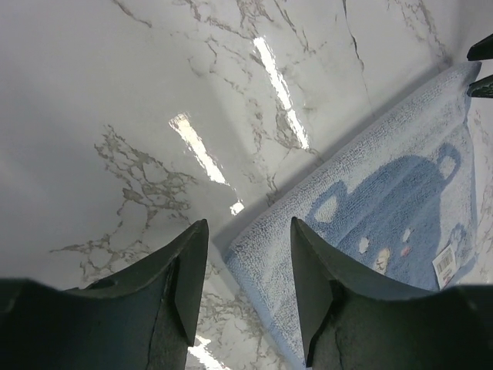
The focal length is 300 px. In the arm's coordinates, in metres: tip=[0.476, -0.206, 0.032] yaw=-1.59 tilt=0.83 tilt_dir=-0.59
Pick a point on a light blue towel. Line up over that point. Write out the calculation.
Light blue towel: pixel (393, 200)
Where the gripper would land: (229, 213)
Offset right in the picture ~ 0.140 m
Offset up in the picture ~ -0.010 m, ignoring height (the point only appears above the landing spot because of the viewpoint)
Picture right, in the arm's axes = (cos(yaw), sin(yaw)) = (cos(-1.59), sin(-1.59)) = (-0.019, -1.000)
Picture up, in the arm's axes = (-sin(yaw), cos(yaw)) = (1.000, -0.019)
Move = offset right * picture right + offset up * picture up = 0.140 * (-0.019, -1.000) + (-0.010) * (1.000, -0.019) = (-0.013, -0.140) m
Target = tip + move = (0.476, -0.206) + (-0.013, -0.140) = (0.463, -0.346) m
Length of the move = sqrt((-0.013)**2 + (-0.140)**2) = 0.141 m
Lined up before moving (within 0.02 m)? 0.141 >= 0.02, so no
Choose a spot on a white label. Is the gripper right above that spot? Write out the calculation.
White label: pixel (444, 264)
Where the gripper would land: (229, 213)
Offset right in the picture ~ 0.258 m
Offset up in the picture ~ -0.100 m
Picture right, in the arm's axes = (cos(yaw), sin(yaw)) = (cos(-1.59), sin(-1.59)) = (-0.019, -1.000)
Picture up, in the arm's axes = (-sin(yaw), cos(yaw)) = (1.000, -0.019)
Move = offset right * picture right + offset up * picture up = 0.258 * (-0.019, -1.000) + (-0.100) * (1.000, -0.019) = (-0.105, -0.256) m
Target = tip + move = (0.476, -0.206) + (-0.105, -0.256) = (0.371, -0.462) m
Length of the move = sqrt((-0.105)**2 + (-0.256)**2) = 0.277 m
Lined up (within 0.02 m)? 0.277 >= 0.02, so no
